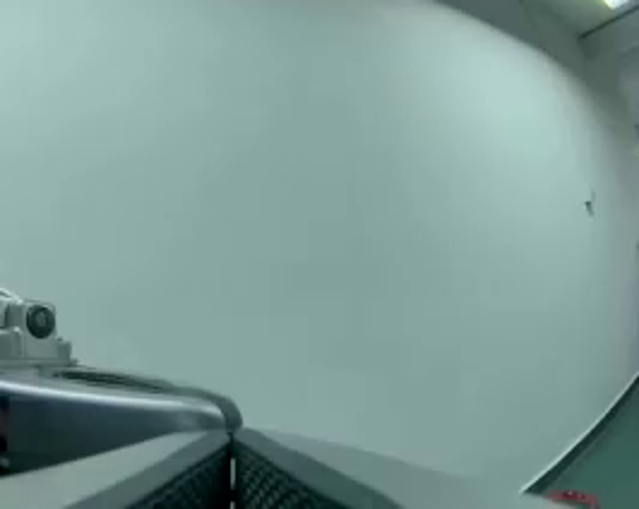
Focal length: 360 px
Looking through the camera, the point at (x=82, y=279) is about 64.0 centimeters away.
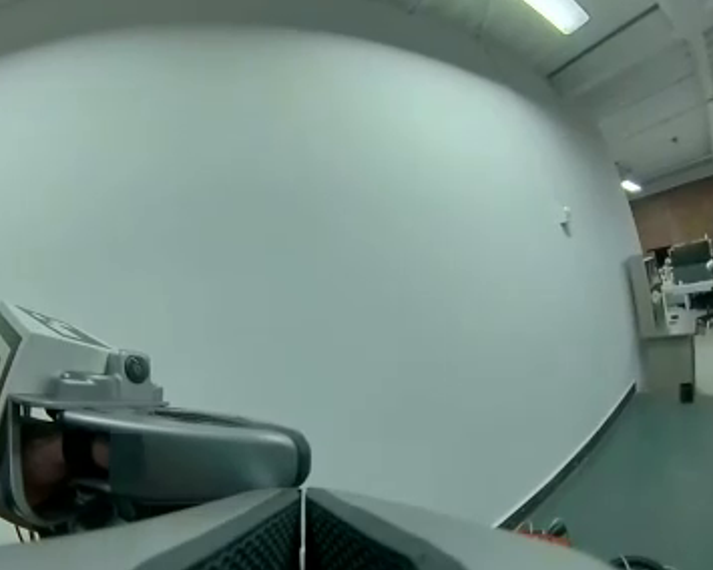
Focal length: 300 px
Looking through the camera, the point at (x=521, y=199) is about 142.8 centimeters away.
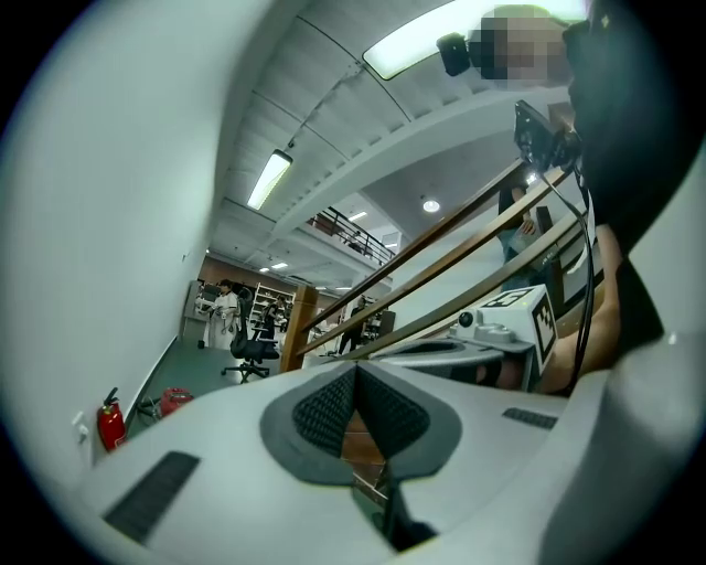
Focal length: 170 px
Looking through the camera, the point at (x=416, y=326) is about 72.6 centimeters away.
